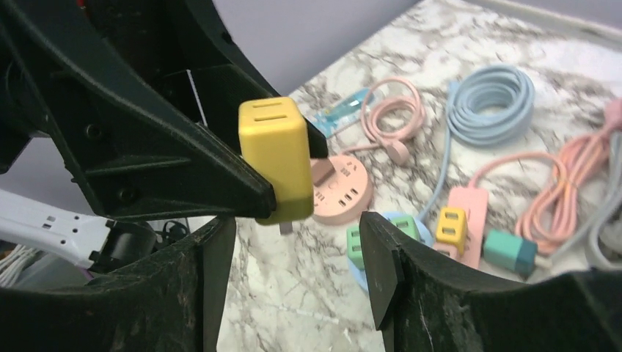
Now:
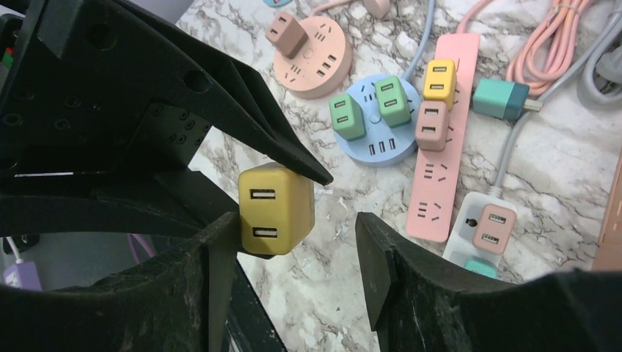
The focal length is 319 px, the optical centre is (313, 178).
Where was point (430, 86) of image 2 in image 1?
[443, 230]
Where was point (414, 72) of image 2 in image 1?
[428, 215]
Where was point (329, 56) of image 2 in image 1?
[352, 189]
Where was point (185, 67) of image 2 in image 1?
moved
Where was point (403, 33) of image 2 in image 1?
[419, 180]
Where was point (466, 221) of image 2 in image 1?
out of view
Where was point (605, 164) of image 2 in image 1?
out of view
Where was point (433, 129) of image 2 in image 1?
hidden
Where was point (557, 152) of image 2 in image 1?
hidden
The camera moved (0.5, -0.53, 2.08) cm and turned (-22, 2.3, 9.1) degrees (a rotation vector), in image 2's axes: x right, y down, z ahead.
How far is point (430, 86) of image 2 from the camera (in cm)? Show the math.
In image 1: (443, 230)
Lens distortion: small
Corrected for the turn = (443, 230) rotated by (22, -2.3, -9.1) degrees = (428, 86)
Shift in x = 428 - 430 = -2 px, too small to triangulate
Depth by eye: about 30.9 cm
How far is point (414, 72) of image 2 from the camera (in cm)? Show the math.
In image 1: (428, 215)
Lens distortion: small
Corrected for the turn = (428, 215) rotated by (22, -2.3, -9.1) degrees = (413, 72)
Shift in x = 413 - 414 = -1 px, too small to triangulate
Depth by eye: about 39.1 cm
